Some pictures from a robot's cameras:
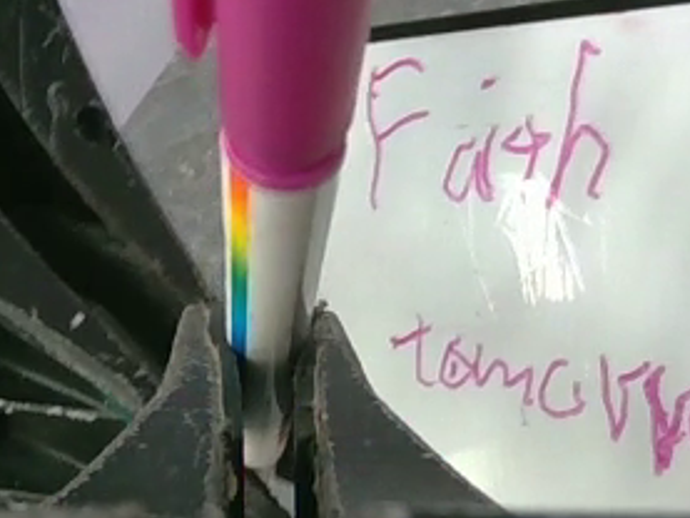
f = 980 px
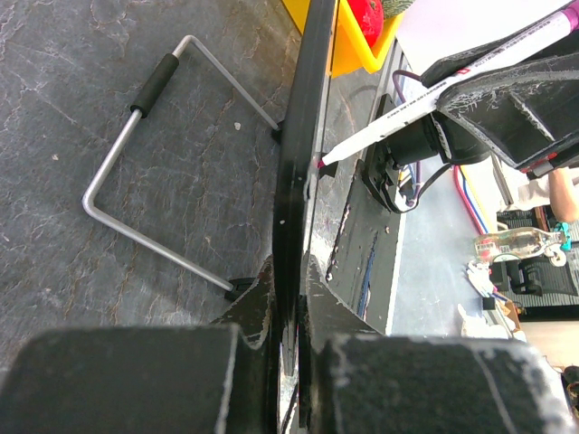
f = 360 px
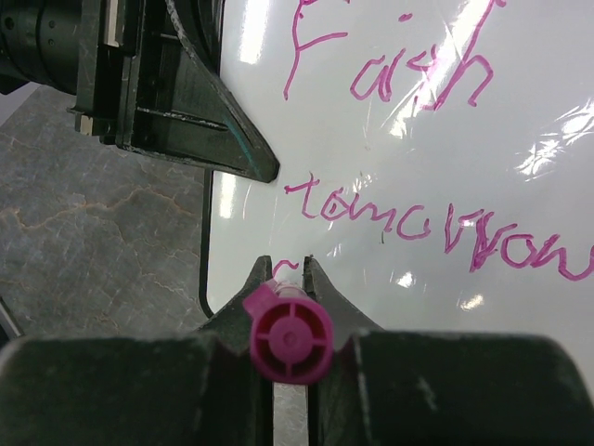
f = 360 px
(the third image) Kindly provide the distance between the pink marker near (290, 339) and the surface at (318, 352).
0.006 metres
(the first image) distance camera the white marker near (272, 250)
0.089 metres
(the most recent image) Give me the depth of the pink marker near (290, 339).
0.062 metres
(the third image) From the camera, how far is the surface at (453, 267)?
0.182 metres
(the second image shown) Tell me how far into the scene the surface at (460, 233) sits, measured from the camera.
0.743 metres
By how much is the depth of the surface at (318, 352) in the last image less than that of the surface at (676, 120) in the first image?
0.198 metres
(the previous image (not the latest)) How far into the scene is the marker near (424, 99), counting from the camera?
0.168 metres
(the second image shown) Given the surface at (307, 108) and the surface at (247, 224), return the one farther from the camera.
the surface at (247, 224)
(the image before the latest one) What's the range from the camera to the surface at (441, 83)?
0.168 metres
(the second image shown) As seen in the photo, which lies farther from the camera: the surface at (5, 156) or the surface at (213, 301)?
the surface at (213, 301)
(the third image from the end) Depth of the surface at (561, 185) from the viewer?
0.288 metres
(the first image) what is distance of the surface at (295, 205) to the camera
0.081 metres
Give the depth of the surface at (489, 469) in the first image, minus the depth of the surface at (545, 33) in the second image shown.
0.170 metres
